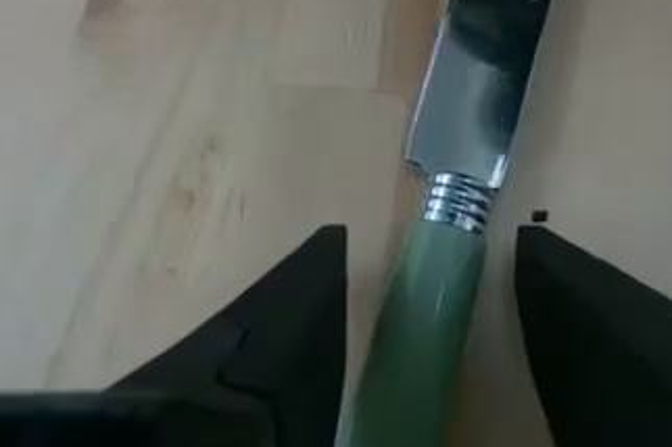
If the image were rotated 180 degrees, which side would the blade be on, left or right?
left
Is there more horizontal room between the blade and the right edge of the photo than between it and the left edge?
no
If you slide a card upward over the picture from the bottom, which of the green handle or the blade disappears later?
the blade
